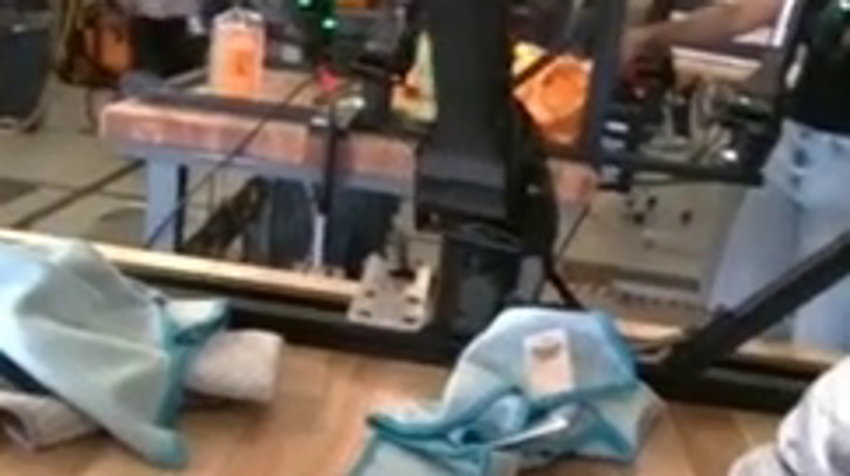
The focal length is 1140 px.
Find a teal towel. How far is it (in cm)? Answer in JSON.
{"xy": [543, 400], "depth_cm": 61.6}
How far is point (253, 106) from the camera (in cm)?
189.2
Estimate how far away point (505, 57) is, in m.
0.65
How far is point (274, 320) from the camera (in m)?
0.77
